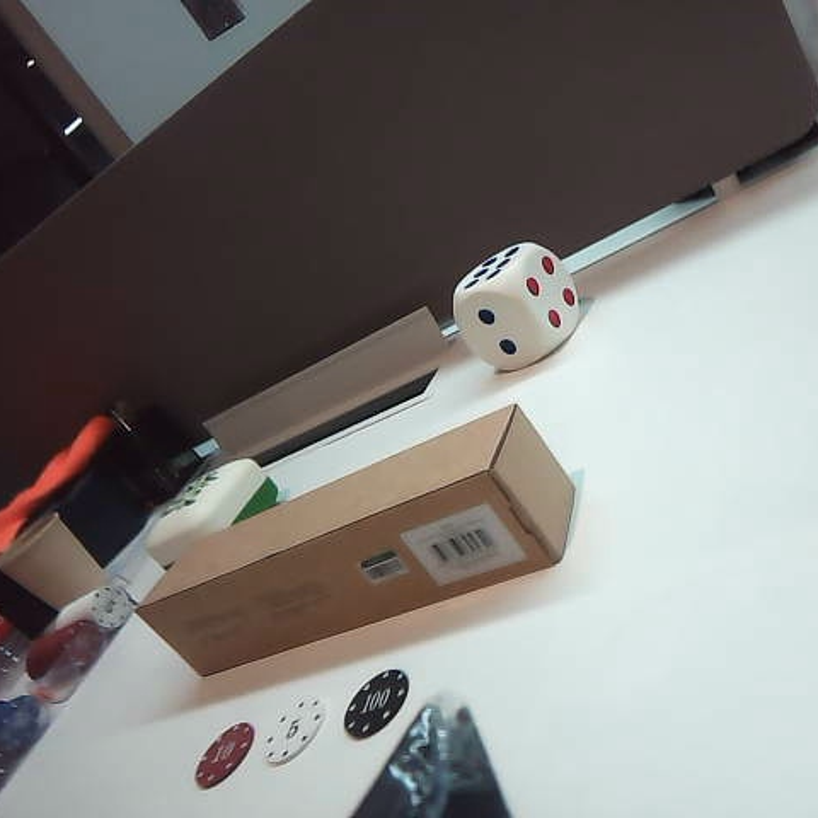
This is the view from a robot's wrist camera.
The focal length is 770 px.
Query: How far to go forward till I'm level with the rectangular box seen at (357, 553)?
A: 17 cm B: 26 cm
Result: B
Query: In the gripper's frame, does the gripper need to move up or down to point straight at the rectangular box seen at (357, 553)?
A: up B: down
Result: B
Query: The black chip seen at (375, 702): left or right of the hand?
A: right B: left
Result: B
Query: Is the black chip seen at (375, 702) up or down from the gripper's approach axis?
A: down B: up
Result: A
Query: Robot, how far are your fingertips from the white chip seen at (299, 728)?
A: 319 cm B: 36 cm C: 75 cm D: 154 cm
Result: B
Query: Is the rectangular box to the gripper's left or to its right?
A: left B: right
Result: A
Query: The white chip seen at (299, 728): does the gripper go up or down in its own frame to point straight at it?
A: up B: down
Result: B
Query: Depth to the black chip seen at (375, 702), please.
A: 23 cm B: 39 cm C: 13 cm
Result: B
